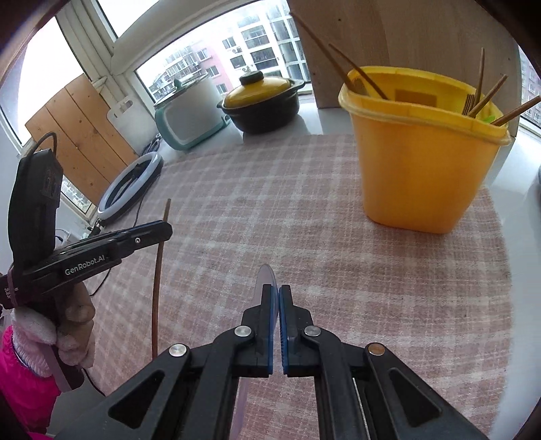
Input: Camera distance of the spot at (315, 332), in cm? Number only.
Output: 7.7
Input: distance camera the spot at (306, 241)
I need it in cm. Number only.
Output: 22.7
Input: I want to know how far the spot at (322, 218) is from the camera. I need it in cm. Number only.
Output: 23.6
